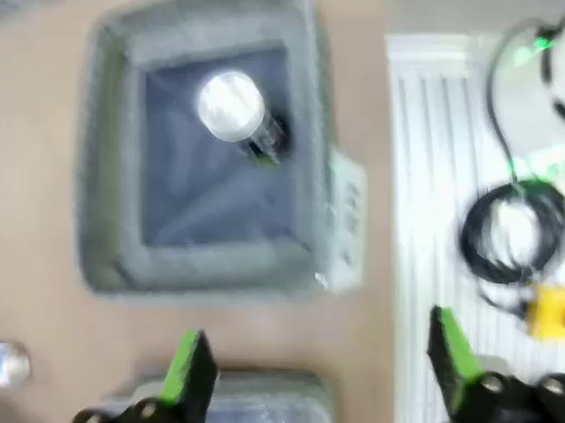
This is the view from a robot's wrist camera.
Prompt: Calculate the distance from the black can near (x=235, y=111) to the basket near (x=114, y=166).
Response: Approximately 18.6 cm

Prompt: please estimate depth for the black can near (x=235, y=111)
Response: Approximately 27.1 cm

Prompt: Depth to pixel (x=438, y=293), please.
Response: Approximately 48.6 cm

